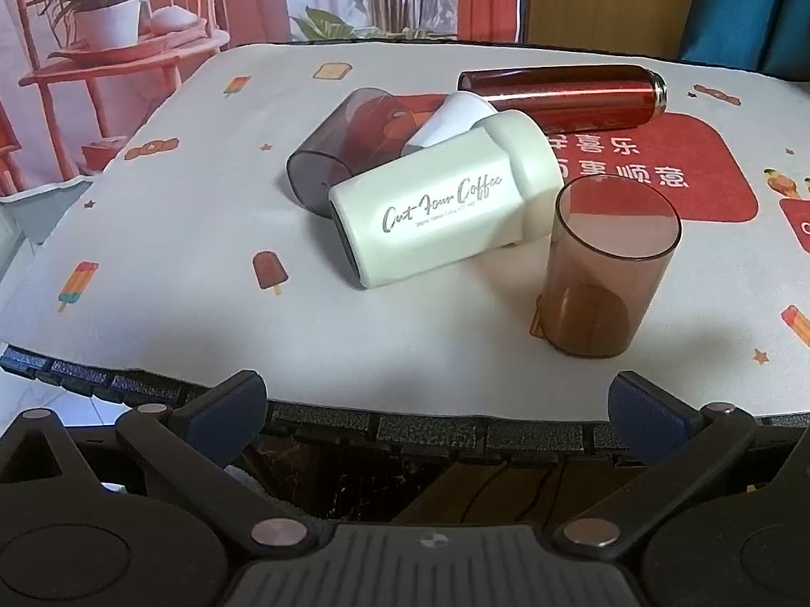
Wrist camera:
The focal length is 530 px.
[request] Which side of the small white cup at [454, 116] is the brown translucent cup at [616, 234] on in the image, left or right?
[reply] right
[request] Work out the camera-relative left/right, up/down and forward/back move that takes the white cloth at [173, 228] to the spot where the brown translucent cup at [616, 234] is. In centimeters, please. Count right and up and forward as positive.
[reply] [+30.9, -0.9, -11.3]
[request] If the white cloth at [173, 228] were slid to the small white cup at [454, 116], which way would it move in the image, down or up?
[reply] up
